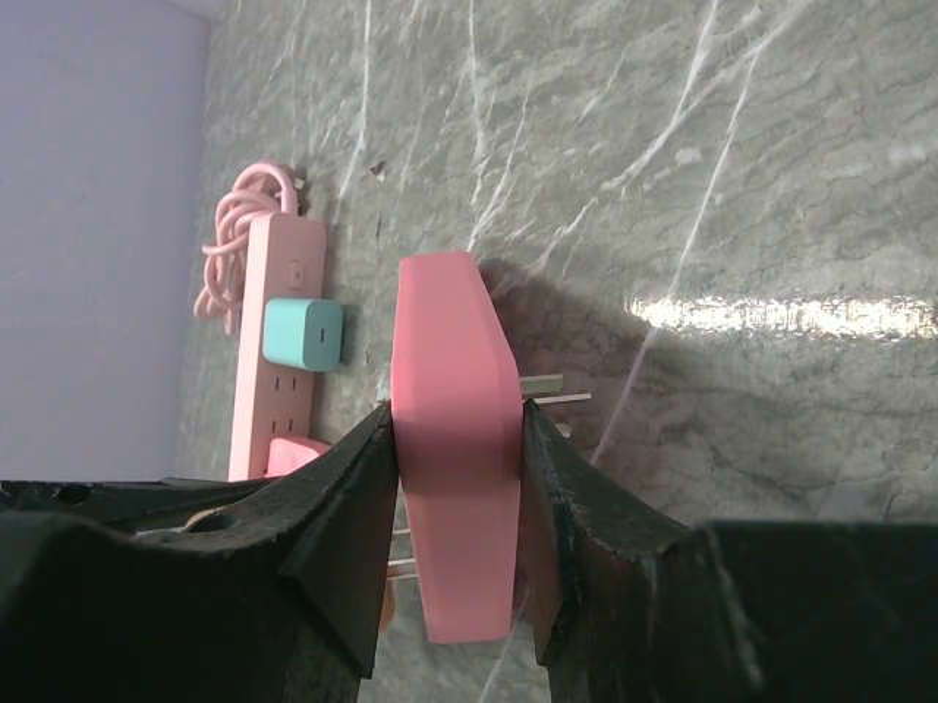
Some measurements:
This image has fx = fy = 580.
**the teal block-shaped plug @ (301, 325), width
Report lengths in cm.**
The teal block-shaped plug @ (301, 325): about 4.9 cm.

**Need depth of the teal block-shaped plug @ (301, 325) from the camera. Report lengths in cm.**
33.4 cm.

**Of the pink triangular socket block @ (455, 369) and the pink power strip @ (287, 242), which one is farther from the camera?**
The pink power strip is further.

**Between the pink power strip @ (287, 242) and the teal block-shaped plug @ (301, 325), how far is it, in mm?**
Around 67 mm.

